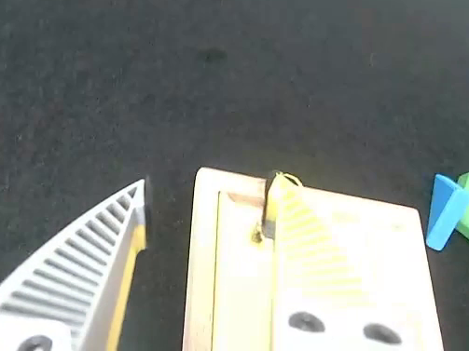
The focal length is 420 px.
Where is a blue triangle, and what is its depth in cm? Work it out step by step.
Location: (450, 199)
Edges: (443, 247), (453, 182)
Apparent size = √((453 − 443)² + (247 − 182)²) = 66 px
Real size ≈ 3.4 cm
Depth = focal length × real size / apparent size = 420 × 3.4 / 66 = 21.6 cm
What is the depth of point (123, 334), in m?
0.17
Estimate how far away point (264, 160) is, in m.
0.22
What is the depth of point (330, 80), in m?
0.25
